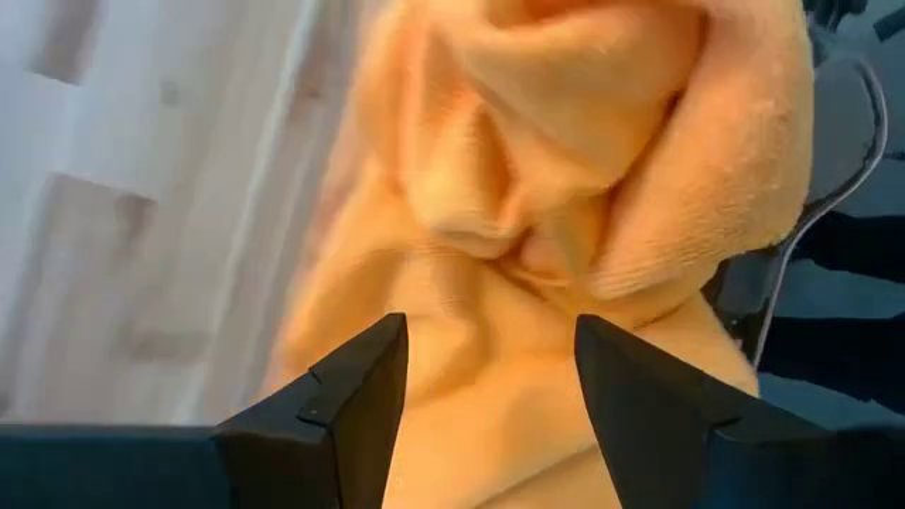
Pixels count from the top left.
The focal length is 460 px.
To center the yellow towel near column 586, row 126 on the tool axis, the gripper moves 22 mm to the right and 47 mm up.
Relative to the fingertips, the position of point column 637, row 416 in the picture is lower.
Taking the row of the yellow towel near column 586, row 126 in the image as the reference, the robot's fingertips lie below it.
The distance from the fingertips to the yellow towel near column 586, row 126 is 56 mm.
